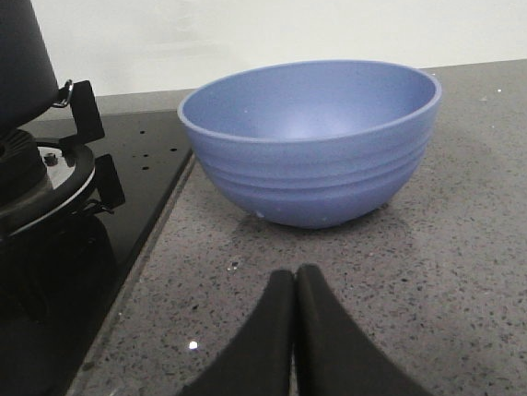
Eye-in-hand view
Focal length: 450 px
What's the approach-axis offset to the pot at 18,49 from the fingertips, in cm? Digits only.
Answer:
18.6
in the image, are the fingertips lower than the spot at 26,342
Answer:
no
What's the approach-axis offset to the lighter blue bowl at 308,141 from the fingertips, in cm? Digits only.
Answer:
9.0
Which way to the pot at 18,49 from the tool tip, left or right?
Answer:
left
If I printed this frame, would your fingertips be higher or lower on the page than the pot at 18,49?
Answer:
lower
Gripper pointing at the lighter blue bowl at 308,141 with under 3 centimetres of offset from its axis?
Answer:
yes
